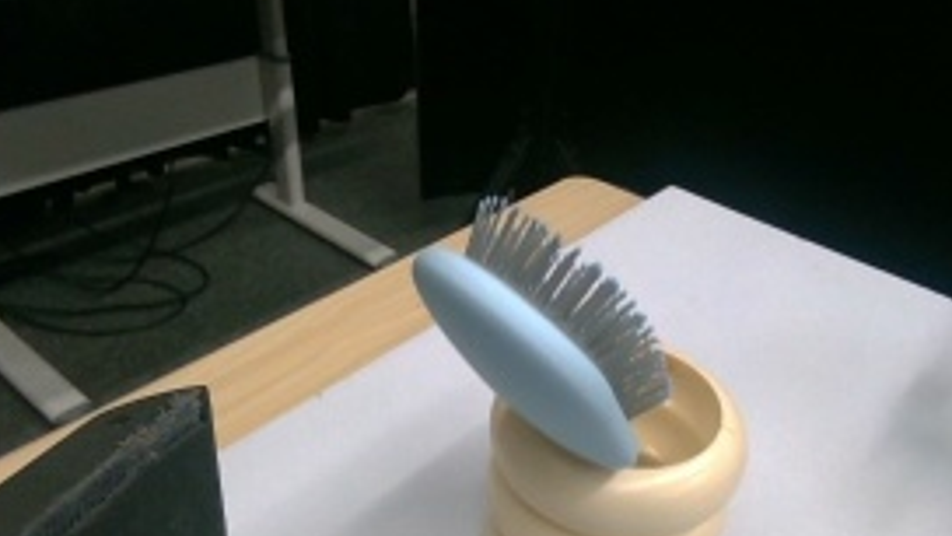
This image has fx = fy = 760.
Q1. Edge to edge, how wide is the brush at <547, 331>?
A1. 4.6 centimetres

Q2. Distance of the brush at <547, 331> from the lens?
A2. 18.6 centimetres

